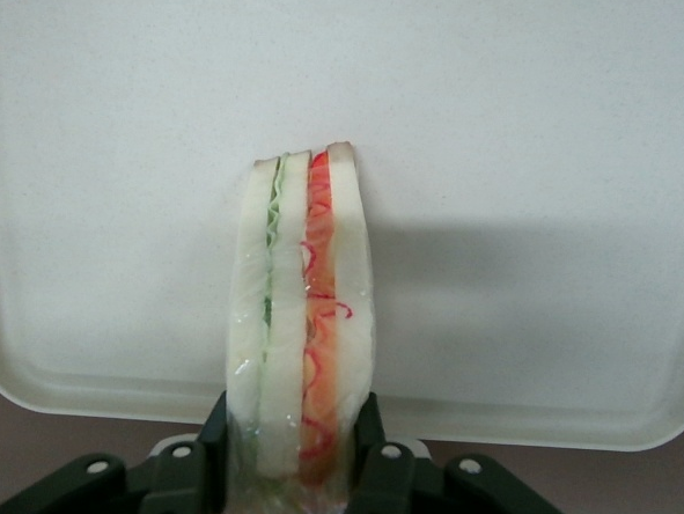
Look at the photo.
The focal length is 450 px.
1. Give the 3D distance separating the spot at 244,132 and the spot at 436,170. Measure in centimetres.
8.9 cm
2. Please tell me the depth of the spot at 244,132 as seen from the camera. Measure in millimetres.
204 mm
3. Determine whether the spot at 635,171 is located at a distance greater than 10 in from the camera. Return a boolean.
False
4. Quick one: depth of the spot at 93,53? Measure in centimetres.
19.5 cm
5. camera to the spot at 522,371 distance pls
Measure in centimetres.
23.5 cm
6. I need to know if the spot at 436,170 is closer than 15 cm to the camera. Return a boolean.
False
